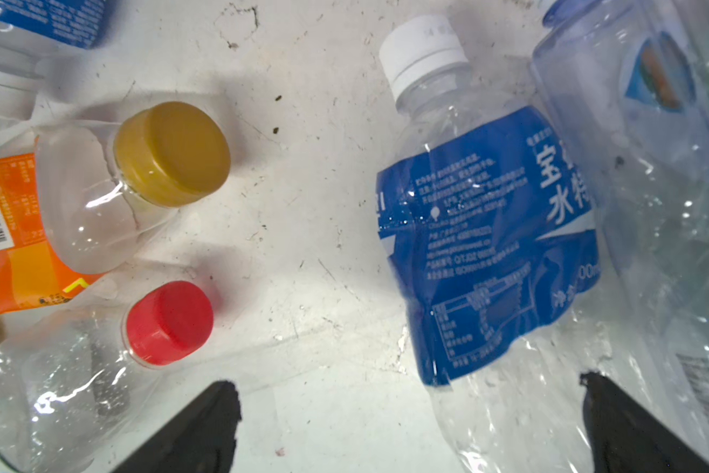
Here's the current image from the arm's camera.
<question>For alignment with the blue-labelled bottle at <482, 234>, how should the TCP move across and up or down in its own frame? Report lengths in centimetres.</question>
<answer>right 2.5 and up 2.5</answer>
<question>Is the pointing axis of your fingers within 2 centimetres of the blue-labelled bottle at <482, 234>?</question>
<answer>No.</answer>
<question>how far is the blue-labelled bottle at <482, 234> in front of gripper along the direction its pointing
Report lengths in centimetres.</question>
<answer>3.2</answer>
